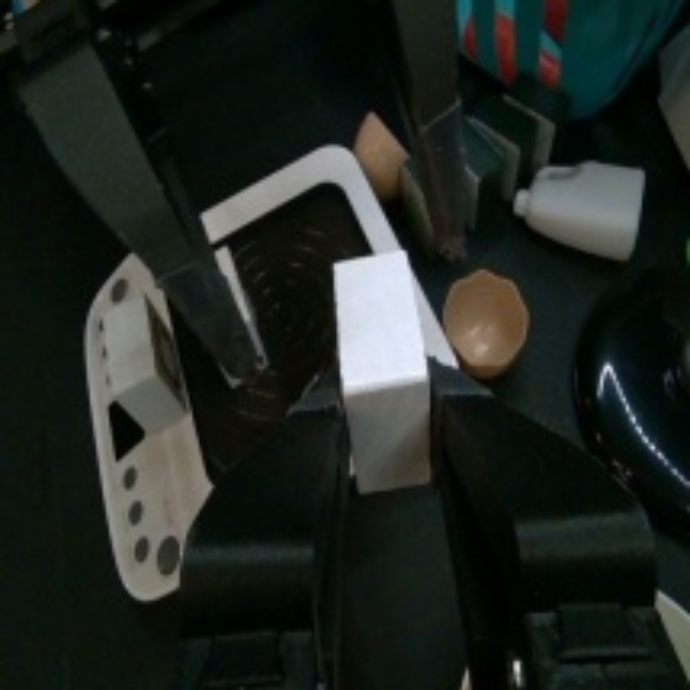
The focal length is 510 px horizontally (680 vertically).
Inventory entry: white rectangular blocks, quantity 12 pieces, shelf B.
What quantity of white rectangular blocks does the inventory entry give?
12 pieces
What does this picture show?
A black gripper holds a white block over a dark surface scattered with objects, including a white-framed item, eggshell-like cups and a small white jug.
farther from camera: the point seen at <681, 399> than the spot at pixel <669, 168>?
No
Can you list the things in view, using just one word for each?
Gripper, block, frame, shells, jug, bag-like-object, dome
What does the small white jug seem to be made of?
It seems to be made of plastic.
